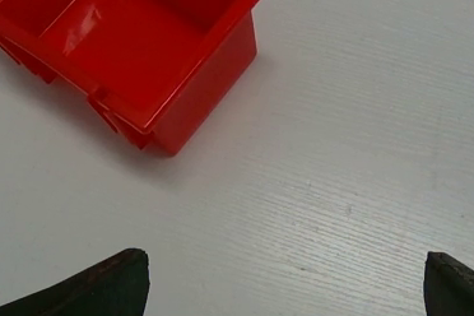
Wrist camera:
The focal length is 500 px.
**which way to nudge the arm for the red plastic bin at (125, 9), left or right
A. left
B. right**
A. left

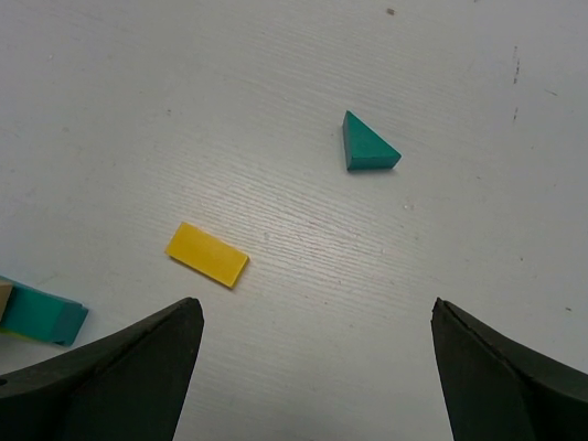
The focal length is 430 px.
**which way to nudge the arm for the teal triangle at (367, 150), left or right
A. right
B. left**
A. right

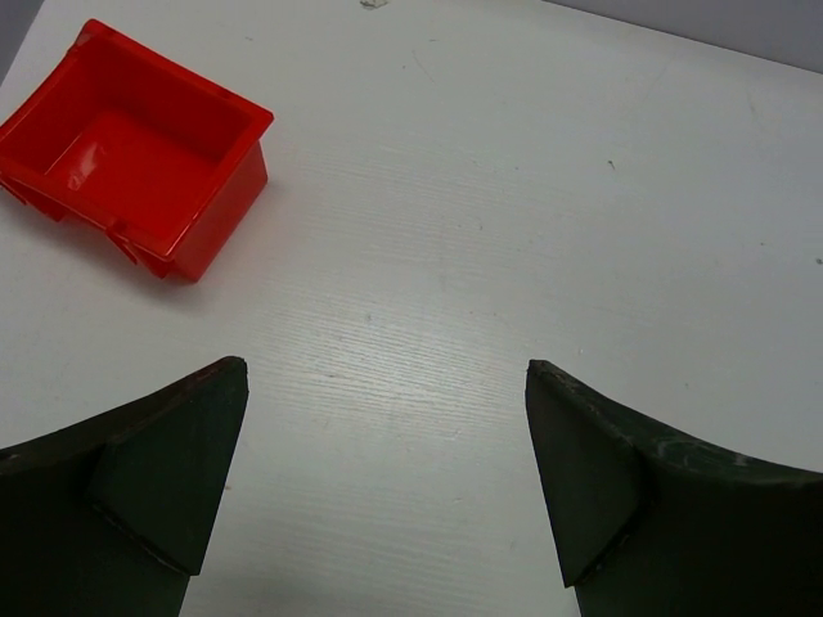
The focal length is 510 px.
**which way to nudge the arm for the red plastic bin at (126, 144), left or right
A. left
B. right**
A. left

